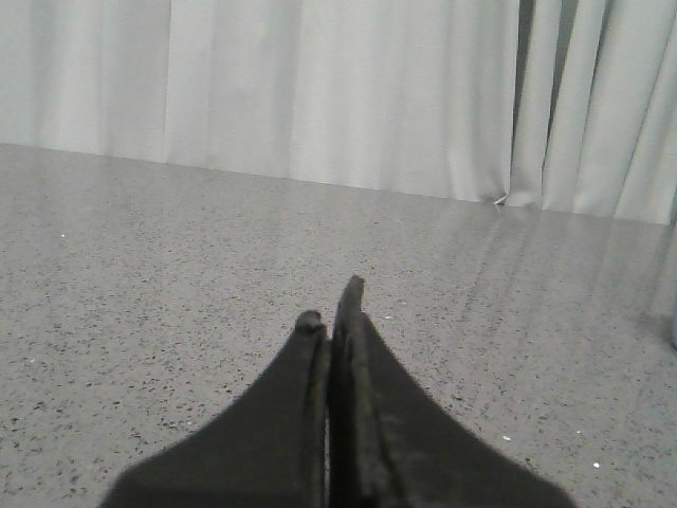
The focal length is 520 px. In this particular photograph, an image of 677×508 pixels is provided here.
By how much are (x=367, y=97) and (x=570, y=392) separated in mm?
535

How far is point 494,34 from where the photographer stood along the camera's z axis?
0.728m

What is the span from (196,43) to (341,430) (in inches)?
28.70

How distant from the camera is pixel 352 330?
106 millimetres

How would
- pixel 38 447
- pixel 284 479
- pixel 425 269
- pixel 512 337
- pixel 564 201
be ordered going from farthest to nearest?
pixel 564 201
pixel 425 269
pixel 512 337
pixel 38 447
pixel 284 479

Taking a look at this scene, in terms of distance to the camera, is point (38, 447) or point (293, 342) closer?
point (293, 342)

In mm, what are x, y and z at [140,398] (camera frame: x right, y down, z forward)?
(-101, 85, 265)

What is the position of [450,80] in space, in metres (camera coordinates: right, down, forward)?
(0.160, -0.216, 0.752)

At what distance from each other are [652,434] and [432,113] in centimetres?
55.7

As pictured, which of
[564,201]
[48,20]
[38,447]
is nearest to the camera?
[38,447]

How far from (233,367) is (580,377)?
22.2cm

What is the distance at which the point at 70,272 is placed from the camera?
39.3 cm

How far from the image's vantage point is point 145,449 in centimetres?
23.3

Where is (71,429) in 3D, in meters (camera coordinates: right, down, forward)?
(-0.122, 0.090, 0.238)

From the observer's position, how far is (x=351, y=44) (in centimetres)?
73.3

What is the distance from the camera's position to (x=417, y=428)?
0.072m

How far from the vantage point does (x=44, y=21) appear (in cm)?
71.3

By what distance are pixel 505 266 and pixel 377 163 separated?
0.313 metres

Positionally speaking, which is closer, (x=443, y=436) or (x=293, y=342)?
(x=443, y=436)

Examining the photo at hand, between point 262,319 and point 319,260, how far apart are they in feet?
0.429

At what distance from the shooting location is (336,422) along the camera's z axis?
0.093 m

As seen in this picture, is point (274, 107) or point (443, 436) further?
point (274, 107)

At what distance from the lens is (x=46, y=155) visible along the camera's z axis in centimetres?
73.9
